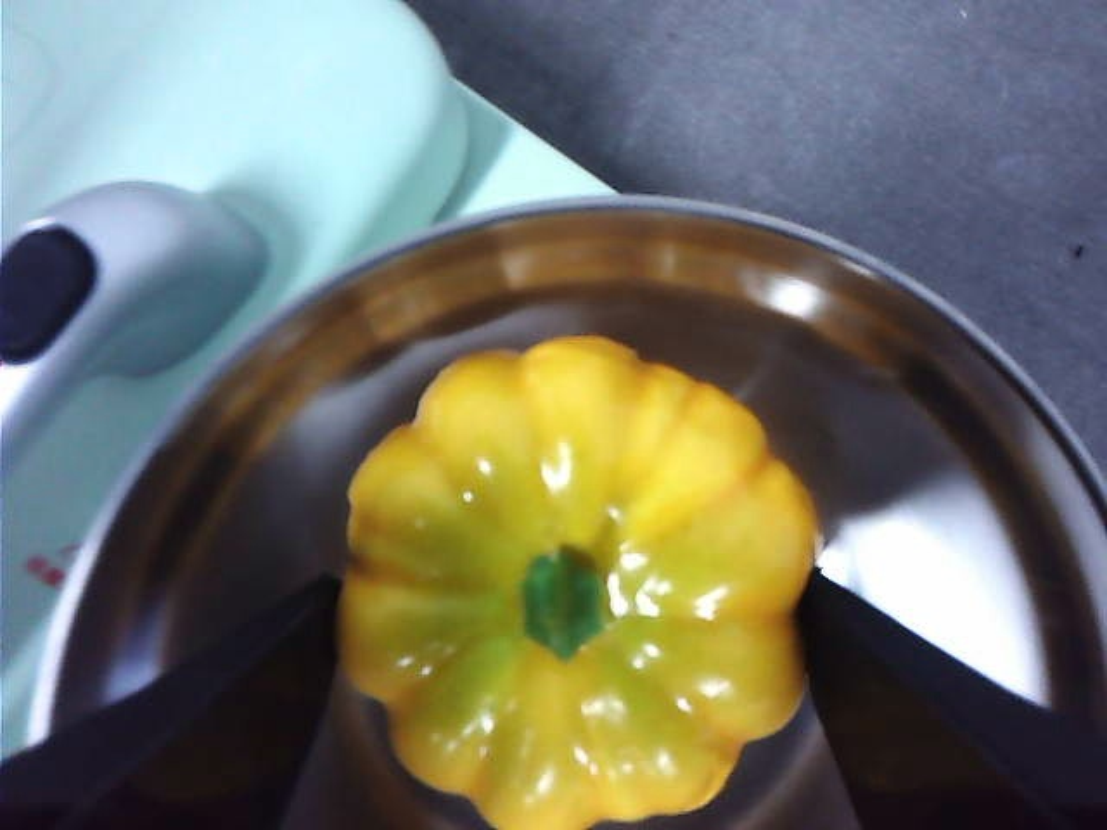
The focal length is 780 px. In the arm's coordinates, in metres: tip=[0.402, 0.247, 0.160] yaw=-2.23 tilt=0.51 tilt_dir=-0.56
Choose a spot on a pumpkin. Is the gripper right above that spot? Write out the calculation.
Pumpkin: pixel (575, 580)
Going straight down, the gripper lands at: (573, 599)
Gap right in the picture: about 0.001 m
Gap up in the picture: about 0.005 m
Picture right, in the arm's axes = (cos(yaw), sin(yaw)) = (cos(-2.23), sin(-2.23)) = (-0.612, -0.790)
Picture up, in the arm's axes = (-sin(yaw), cos(yaw)) = (0.790, -0.612)
Move = gap right * picture right + gap up * picture up = 0.001 * (-0.612, -0.790) + 0.005 * (0.790, -0.612) = (0.003, -0.004) m
Goal = tip + move = (0.402, 0.247) + (0.003, -0.004) = (0.405, 0.243) m
Length of the move = sqrt(0.003^2 + (-0.004)^2) = 0.005 m
Lined up (within 0.02 m)? 0.005 < 0.02, so yes
